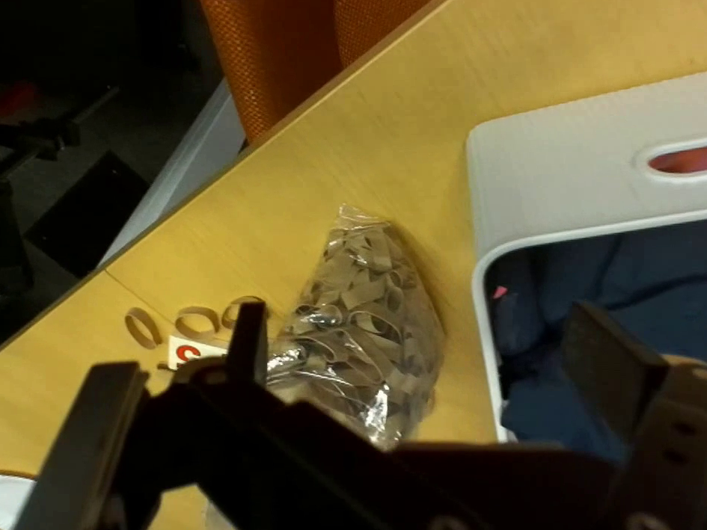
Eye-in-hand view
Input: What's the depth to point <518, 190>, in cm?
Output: About 31.0 cm.
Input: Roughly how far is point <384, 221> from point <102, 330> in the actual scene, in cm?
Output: About 33.9 cm.
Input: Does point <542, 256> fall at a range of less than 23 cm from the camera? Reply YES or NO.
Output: NO.
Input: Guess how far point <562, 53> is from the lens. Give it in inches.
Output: About 14.2 in.
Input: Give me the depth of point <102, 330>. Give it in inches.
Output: About 22.8 in.
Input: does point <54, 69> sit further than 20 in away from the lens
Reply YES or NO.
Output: YES.
